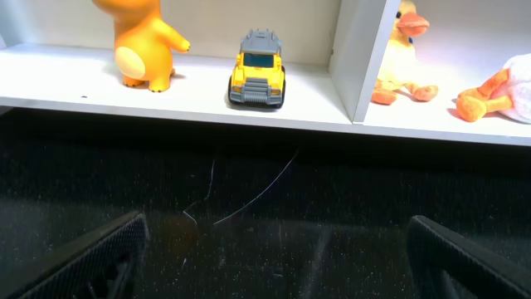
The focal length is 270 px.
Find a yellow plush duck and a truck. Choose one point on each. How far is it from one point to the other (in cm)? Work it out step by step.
Yellow plush duck: pixel (399, 71), depth ≈ 33.2 cm
Truck: pixel (257, 82), depth ≈ 27.8 cm
Difference in the image plane ≈ 17.8 cm
Depth difference = 33.2 - 27.8 = 5.4 cm
Straight-line distance = √(difference in the image plane² + depth difference²) = √(17.8² + 5.4²) = 18.6 cm
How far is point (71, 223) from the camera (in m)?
0.28
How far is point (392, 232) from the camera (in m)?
0.29
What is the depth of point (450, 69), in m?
0.40
